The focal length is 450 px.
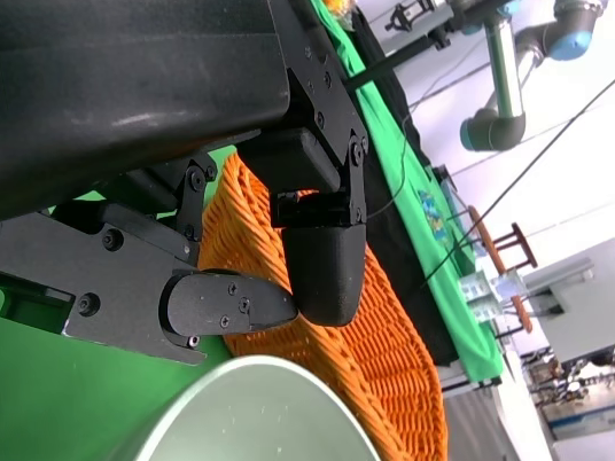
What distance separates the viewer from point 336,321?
6.13 inches

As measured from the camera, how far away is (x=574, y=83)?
159.1 centimetres

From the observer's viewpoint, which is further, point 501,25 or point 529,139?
point 529,139

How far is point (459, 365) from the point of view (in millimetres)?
935

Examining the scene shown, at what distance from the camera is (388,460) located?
276 millimetres

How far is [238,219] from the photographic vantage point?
25.0 centimetres

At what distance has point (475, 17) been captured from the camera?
774 millimetres

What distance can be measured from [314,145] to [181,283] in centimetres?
5.2

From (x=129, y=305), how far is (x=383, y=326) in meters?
0.370

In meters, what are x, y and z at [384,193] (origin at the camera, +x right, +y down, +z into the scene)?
(0.151, -0.073, 0.890)

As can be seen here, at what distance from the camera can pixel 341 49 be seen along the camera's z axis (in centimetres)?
86.8

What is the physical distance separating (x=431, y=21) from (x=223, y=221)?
1281 mm

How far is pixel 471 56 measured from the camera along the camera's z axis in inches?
64.66

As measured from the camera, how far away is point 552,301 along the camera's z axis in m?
1.299

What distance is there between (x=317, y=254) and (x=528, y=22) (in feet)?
5.346

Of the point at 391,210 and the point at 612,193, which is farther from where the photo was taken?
the point at 612,193

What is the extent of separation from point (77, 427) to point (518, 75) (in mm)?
1400

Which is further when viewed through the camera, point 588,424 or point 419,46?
point 588,424

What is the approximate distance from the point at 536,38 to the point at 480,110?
0.290 metres

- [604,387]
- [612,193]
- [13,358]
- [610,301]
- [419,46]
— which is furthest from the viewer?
[604,387]

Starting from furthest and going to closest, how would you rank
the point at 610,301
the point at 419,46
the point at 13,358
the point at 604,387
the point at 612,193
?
the point at 604,387, the point at 612,193, the point at 610,301, the point at 419,46, the point at 13,358

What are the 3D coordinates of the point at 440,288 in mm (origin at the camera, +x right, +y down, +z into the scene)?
(267, 117, 912)

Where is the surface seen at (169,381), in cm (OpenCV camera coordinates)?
(-8.0, 8.7, 25.7)
